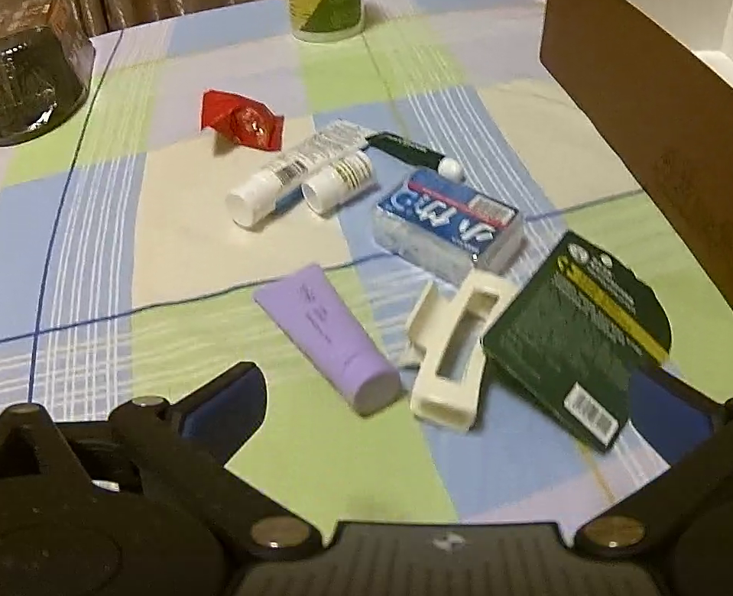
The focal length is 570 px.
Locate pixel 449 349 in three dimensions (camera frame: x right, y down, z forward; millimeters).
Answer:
(41, 26, 281)

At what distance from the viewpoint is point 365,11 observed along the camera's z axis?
587 millimetres

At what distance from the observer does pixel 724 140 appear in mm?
272

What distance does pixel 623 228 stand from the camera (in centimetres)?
35.3

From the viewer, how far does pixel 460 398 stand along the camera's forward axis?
0.840 ft

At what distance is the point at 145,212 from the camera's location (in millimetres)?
393

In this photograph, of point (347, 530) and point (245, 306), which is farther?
point (245, 306)

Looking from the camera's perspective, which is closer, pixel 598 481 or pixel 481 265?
pixel 598 481

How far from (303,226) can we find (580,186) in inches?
7.80

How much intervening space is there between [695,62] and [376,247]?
0.231 metres

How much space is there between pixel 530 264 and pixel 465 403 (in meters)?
0.123

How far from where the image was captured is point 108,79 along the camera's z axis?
1.722ft

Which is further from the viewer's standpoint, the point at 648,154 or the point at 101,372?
the point at 648,154

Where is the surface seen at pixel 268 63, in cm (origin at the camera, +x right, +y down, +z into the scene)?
(-10.1, -22.5, 51.8)

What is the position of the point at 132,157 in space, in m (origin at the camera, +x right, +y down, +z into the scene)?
(-0.198, -0.111, 0.436)

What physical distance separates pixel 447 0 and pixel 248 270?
448mm

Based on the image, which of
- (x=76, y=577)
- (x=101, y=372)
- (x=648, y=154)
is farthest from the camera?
(x=648, y=154)

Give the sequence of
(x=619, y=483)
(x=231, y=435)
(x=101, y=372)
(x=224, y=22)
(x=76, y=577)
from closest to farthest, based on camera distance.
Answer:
(x=76, y=577) → (x=231, y=435) → (x=619, y=483) → (x=101, y=372) → (x=224, y=22)

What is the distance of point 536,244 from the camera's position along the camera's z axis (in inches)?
13.83

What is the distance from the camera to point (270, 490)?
0.260 meters

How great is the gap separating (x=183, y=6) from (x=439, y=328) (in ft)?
4.754

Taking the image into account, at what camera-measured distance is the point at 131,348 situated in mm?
318

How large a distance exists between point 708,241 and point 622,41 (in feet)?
0.528
